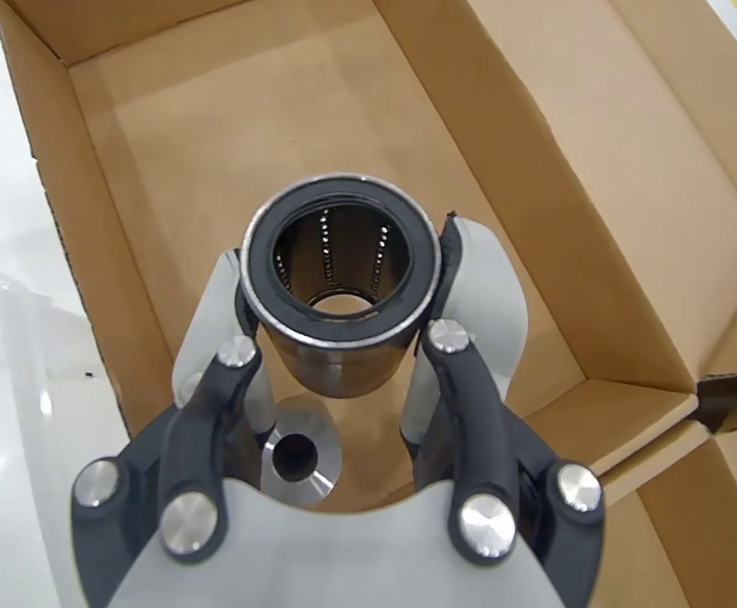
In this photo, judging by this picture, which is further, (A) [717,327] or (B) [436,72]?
(B) [436,72]

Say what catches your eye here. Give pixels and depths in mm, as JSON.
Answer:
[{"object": "linear bearing", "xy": [335, 359], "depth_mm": 103}, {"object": "silver holed disc", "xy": [302, 459], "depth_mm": 168}]

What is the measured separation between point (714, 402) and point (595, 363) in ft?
0.19

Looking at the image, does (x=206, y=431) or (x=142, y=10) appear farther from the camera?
(x=142, y=10)

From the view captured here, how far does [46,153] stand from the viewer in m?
0.16

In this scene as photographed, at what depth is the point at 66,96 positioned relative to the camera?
202mm

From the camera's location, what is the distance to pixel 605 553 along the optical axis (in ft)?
0.74

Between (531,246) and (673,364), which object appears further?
(531,246)

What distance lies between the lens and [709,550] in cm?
19.8

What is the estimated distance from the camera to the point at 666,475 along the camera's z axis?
20.4cm

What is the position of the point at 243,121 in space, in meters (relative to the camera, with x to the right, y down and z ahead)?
(-0.077, -0.110, 0.225)

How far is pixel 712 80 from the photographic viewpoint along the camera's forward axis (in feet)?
0.89

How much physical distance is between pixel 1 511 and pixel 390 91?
31.3cm

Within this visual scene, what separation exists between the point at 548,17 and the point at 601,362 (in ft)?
0.65

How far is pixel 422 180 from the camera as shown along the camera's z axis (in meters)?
0.23

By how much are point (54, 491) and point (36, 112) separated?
0.16 metres

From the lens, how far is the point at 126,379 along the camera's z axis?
0.521 feet

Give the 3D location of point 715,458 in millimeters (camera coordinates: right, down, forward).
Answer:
(146, 66, 173)
